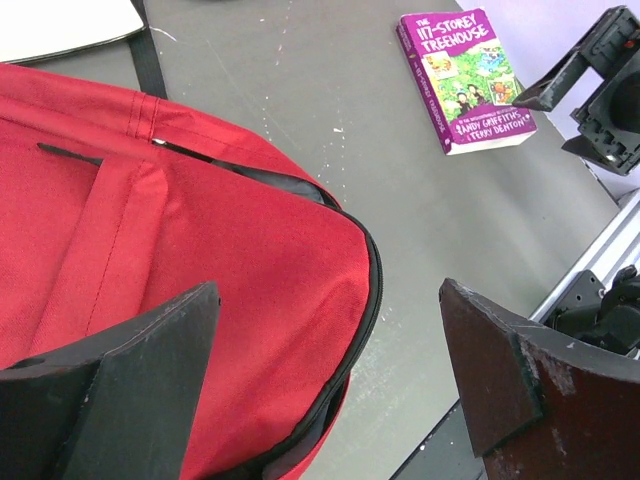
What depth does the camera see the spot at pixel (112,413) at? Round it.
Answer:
In this image, the depth of the spot at pixel (112,413) is roughly 3 in.
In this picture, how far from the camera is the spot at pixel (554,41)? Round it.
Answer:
The spot at pixel (554,41) lies at roughly 22 in from the camera.
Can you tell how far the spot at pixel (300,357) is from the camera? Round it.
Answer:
The range from the camera to the spot at pixel (300,357) is 11 in.
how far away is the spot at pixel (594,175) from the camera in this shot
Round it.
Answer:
The distance between the camera and the spot at pixel (594,175) comes out to 23 in.
